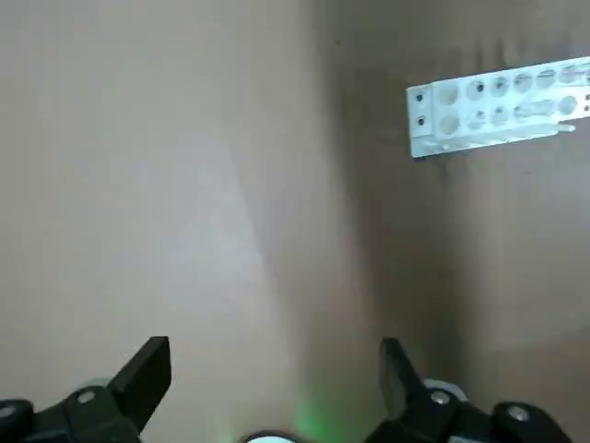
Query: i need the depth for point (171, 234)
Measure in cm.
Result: 55.5cm
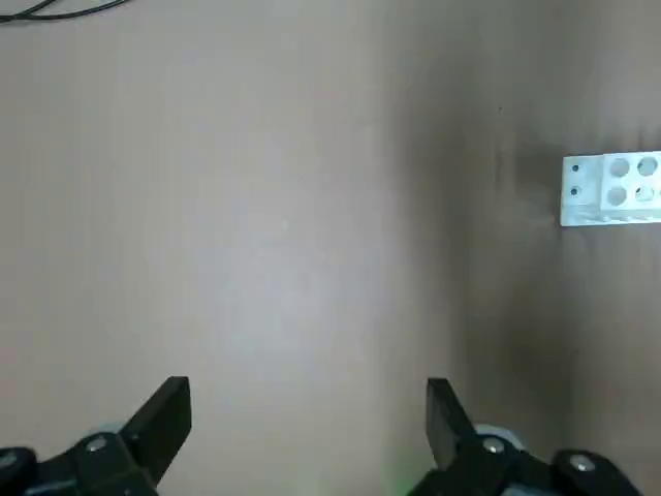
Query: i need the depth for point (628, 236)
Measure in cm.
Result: 58.6cm
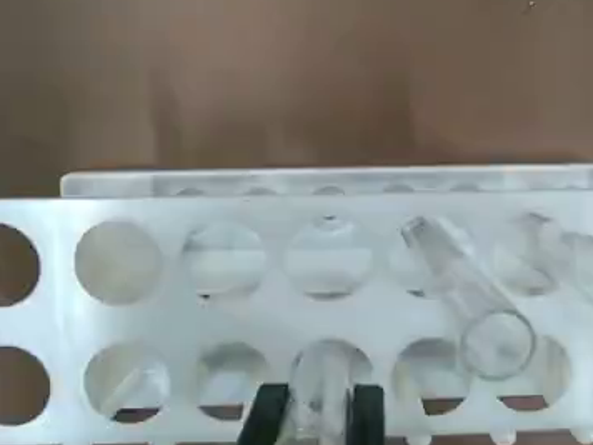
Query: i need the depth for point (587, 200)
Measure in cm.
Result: 16.8cm
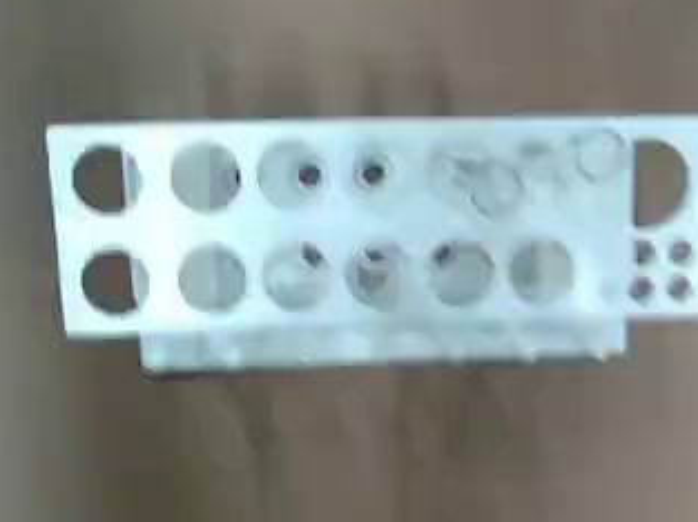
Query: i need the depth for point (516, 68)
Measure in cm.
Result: 38.1cm
